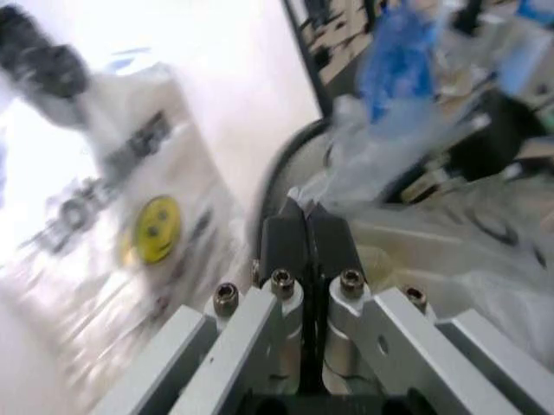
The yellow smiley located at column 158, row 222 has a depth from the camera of 42.5 cm.
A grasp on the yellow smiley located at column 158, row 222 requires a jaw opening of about 6.7 cm.
